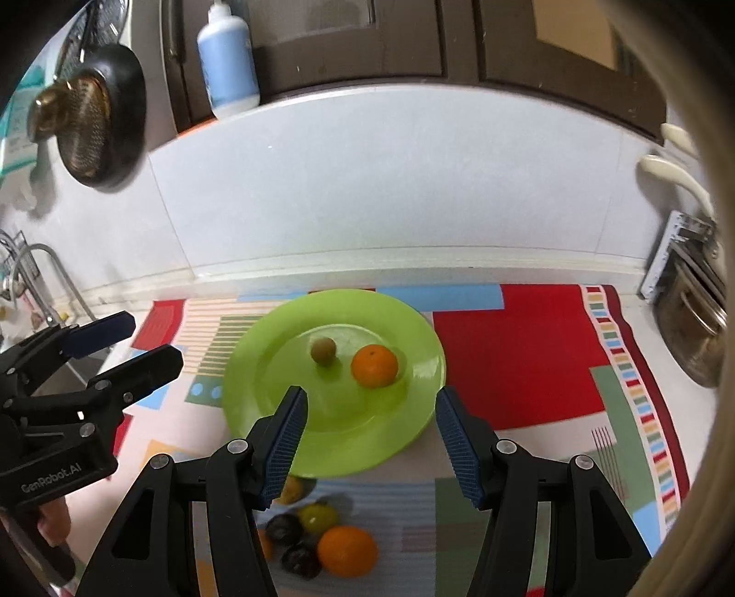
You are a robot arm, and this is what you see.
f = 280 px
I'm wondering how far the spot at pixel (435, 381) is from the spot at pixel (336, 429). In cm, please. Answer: About 9.5 cm.
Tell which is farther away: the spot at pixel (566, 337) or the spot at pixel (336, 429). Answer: The farther one is the spot at pixel (566, 337).
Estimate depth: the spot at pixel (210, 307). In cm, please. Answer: Looks like 35.3 cm.
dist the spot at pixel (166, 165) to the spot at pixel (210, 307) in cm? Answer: They're about 20.8 cm apart.
